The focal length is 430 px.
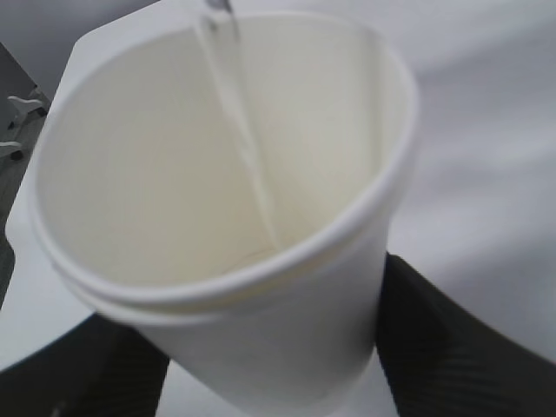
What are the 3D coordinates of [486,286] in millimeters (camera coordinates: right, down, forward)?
(96, 43, 199)

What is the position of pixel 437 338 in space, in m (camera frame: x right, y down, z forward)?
(0.032, 0.029, 0.086)

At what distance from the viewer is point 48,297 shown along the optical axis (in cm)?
29.0

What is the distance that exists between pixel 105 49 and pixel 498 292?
1.956ft

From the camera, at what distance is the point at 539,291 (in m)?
0.190

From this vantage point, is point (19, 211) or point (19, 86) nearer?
point (19, 211)

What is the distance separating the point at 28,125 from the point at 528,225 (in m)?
2.142

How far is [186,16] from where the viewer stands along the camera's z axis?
0.602 meters

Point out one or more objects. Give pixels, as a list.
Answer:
- cup (227, 199)

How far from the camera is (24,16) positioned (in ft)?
2.742

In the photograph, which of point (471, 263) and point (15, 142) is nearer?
point (471, 263)

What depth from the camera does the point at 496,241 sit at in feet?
0.701

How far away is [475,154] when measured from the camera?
257 mm

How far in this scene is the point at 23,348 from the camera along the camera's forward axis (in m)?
0.266

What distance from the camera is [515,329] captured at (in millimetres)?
182

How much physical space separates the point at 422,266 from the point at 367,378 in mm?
62

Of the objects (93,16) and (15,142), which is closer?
(93,16)

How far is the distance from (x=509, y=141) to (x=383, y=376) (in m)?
0.160
